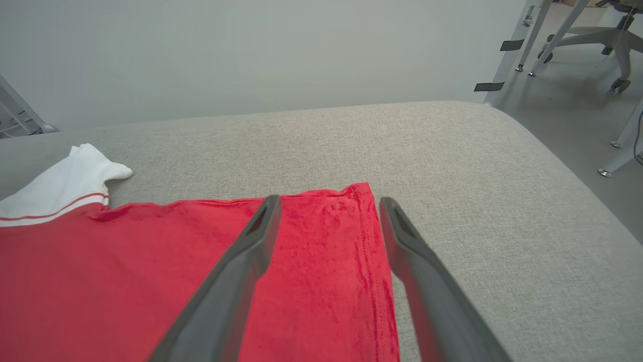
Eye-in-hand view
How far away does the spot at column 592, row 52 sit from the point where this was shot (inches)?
It's roughly 57.2 inches from the lens.
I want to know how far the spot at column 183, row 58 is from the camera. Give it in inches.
The camera is 20.2 inches from the spot at column 183, row 58.
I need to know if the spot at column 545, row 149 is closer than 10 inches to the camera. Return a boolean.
False
